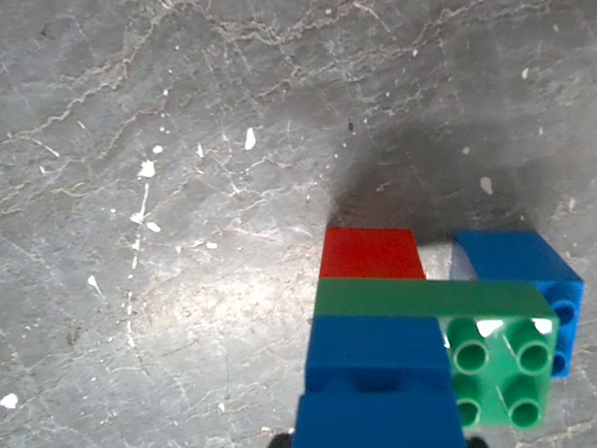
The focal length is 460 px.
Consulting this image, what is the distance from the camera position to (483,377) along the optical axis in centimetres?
11.7

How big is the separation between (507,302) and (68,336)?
0.546ft

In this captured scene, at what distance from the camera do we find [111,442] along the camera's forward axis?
8.61 inches

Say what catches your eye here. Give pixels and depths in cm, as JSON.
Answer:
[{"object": "green brick", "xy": [498, 373], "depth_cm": 11.6}, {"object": "blue brick", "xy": [375, 445], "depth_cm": 8.0}]

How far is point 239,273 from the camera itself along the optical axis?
0.183 metres

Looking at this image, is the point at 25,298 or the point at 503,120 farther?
the point at 25,298

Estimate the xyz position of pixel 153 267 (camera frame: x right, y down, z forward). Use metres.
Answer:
(-0.052, 0.014, 0.186)

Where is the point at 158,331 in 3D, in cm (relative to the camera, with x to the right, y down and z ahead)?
(-5.2, 3.8, 19.6)

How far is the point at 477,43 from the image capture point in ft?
0.465

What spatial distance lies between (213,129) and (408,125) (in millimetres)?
66

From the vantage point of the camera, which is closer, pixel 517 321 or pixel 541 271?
pixel 517 321

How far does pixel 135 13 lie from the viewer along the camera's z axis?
0.154 m

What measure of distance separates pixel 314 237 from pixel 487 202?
0.065 m

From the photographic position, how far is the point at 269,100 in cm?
15.8

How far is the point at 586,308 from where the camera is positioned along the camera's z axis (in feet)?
0.560

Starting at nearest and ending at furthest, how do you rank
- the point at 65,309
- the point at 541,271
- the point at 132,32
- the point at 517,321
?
the point at 517,321 → the point at 541,271 → the point at 132,32 → the point at 65,309

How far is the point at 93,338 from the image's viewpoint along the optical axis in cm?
20.1
